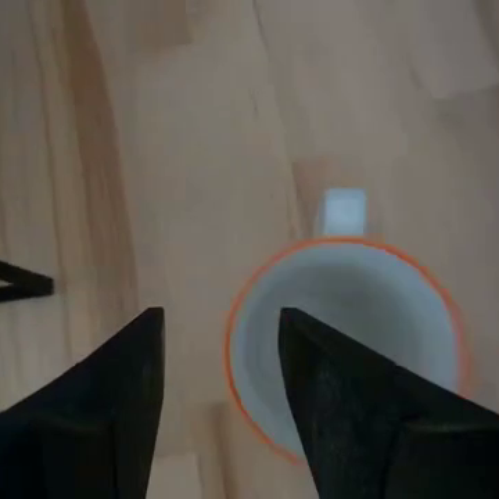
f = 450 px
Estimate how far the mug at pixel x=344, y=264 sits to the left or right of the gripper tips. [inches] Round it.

2 in right

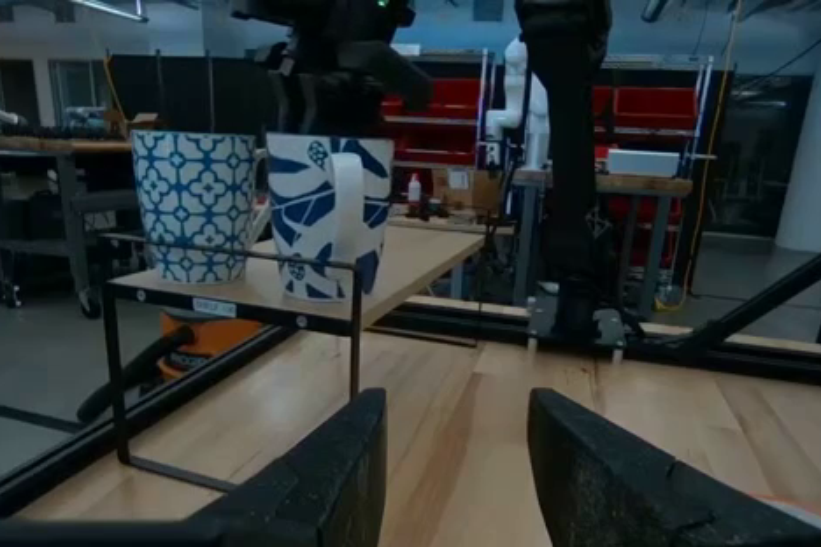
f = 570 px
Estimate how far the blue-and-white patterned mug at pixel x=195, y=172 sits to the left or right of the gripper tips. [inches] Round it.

6 in left

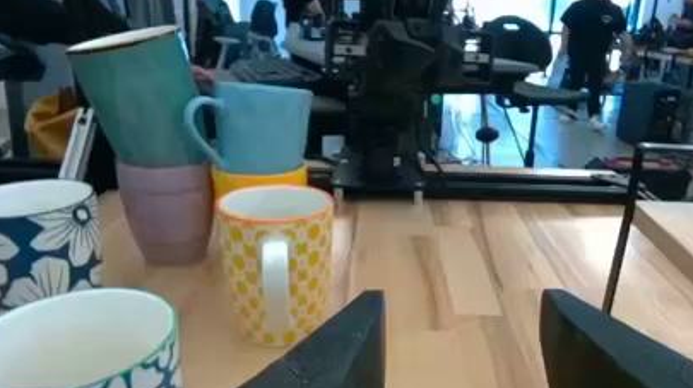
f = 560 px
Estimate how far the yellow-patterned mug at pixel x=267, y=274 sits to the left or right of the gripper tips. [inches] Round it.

4 in left

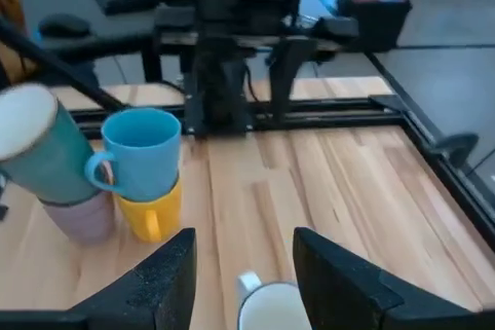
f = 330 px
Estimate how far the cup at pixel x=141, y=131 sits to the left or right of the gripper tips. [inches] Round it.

4 in left

